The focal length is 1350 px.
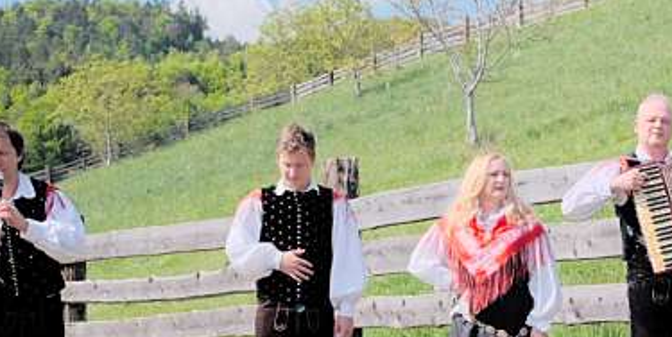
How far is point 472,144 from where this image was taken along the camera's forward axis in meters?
25.7

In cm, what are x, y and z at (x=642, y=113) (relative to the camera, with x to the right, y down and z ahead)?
(146, -26, 634)

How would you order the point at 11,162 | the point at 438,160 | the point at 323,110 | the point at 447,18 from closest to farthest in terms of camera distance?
the point at 11,162 < the point at 438,160 < the point at 447,18 < the point at 323,110

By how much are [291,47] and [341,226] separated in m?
50.0

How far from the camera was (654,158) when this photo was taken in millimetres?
6276

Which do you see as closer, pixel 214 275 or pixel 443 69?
pixel 214 275

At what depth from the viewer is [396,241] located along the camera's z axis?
369 inches

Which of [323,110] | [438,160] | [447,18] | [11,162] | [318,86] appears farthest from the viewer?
[318,86]

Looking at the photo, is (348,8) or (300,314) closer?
(300,314)

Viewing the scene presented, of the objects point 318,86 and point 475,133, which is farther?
point 318,86

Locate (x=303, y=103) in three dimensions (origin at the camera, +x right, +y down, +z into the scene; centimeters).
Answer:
(-106, -219, 4579)

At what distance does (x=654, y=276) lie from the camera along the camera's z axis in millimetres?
6193

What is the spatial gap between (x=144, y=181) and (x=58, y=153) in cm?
3886

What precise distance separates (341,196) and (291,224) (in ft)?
1.02

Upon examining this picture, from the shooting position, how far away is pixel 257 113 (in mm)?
48468

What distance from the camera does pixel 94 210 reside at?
3503cm

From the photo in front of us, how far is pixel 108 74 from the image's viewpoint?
220 feet

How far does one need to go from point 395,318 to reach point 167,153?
117ft

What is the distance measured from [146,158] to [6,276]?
39.6m

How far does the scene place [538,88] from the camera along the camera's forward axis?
29629 millimetres

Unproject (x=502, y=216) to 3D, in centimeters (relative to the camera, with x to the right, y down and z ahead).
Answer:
(77, 22, 624)

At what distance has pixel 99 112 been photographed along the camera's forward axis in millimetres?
64300

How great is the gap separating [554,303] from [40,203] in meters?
2.34
